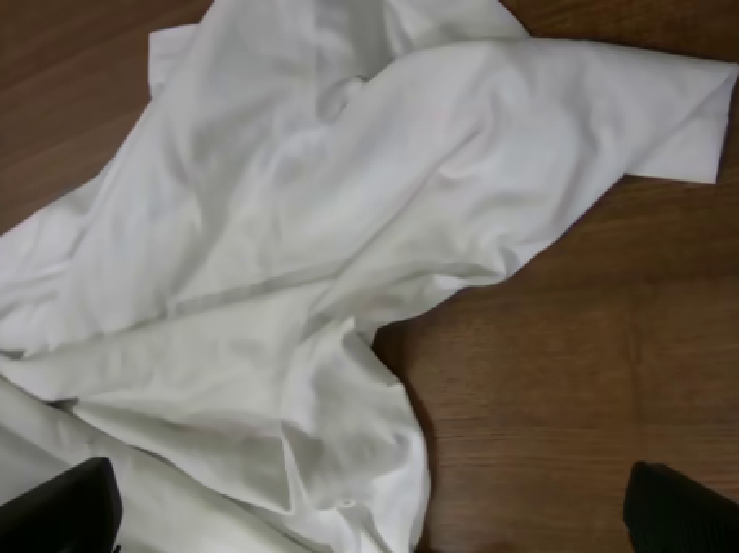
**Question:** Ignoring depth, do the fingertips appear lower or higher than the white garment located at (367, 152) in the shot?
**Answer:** The fingertips are lower in the shot.

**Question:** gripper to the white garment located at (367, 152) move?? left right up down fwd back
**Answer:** Move 8 millimeters left, 28 millimeters up and 181 millimeters forward.

